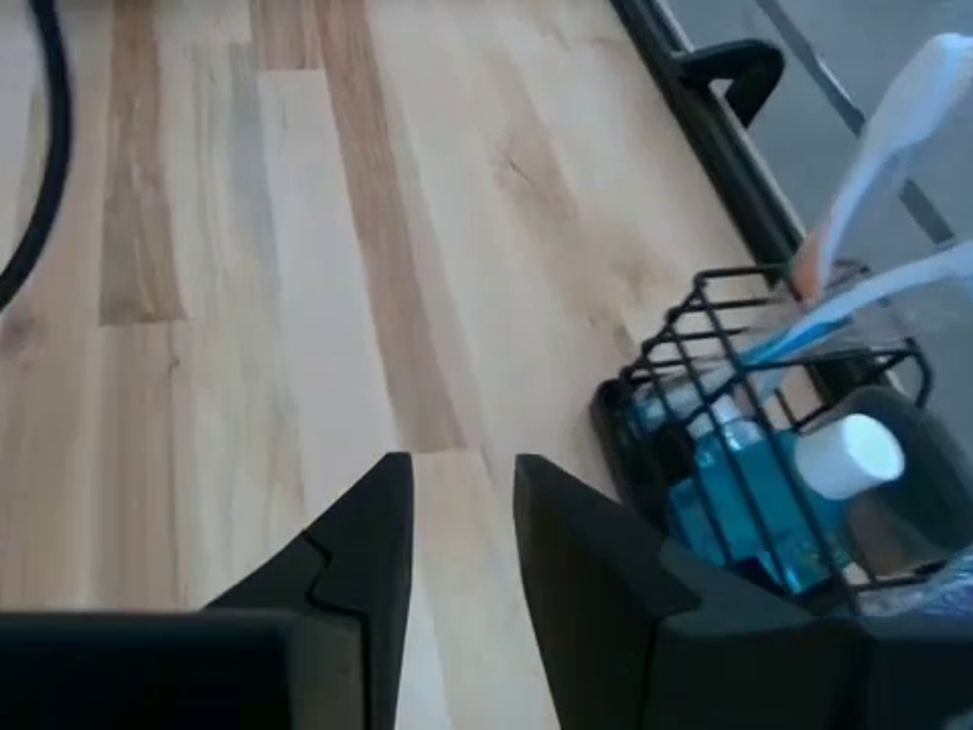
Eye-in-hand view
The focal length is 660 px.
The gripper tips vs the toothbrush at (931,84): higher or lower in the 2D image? Lower.
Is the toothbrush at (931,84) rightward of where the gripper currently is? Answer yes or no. Yes.
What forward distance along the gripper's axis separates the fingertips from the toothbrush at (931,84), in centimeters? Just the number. 9.9
